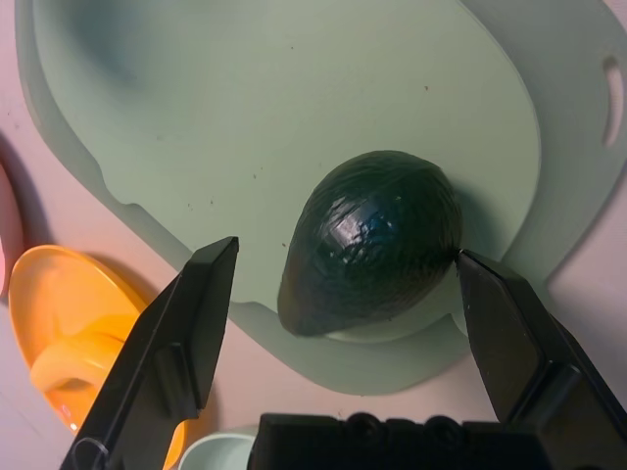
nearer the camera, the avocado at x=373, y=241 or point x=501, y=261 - the avocado at x=373, y=241
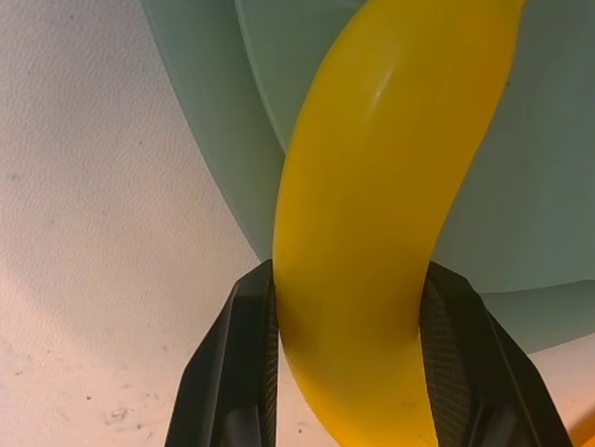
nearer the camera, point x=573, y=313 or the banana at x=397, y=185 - the banana at x=397, y=185
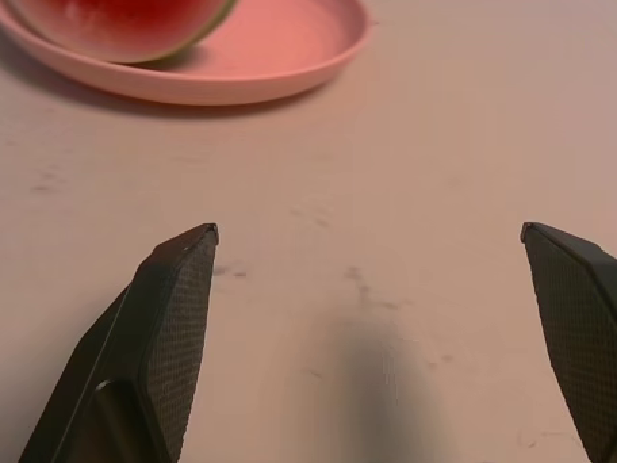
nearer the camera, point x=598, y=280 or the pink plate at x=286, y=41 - point x=598, y=280
